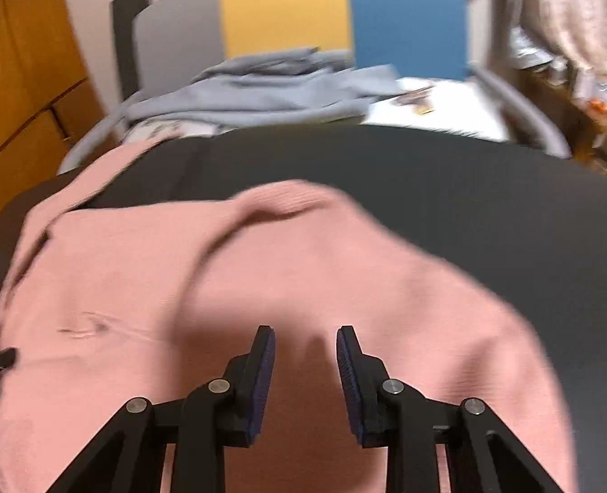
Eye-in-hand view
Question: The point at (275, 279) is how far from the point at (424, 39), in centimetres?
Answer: 83.2 cm

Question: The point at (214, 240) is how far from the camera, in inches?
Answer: 8.1 in

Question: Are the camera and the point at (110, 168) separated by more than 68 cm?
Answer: No

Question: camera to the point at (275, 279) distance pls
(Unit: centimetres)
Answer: 18.4 cm

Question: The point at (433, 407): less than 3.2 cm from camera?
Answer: No

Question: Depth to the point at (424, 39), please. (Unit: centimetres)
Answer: 58.1 cm

